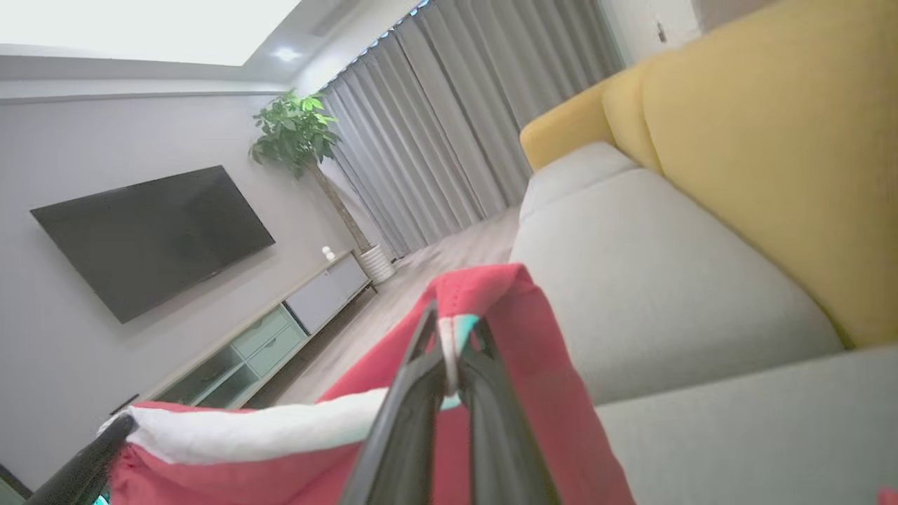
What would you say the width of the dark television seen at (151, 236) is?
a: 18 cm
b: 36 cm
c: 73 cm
c: 73 cm
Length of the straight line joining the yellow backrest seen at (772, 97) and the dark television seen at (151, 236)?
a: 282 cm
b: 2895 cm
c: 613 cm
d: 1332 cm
a: 282 cm
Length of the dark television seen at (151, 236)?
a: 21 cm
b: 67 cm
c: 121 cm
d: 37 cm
c: 121 cm
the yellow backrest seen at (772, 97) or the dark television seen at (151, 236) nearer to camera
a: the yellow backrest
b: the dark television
a: the yellow backrest
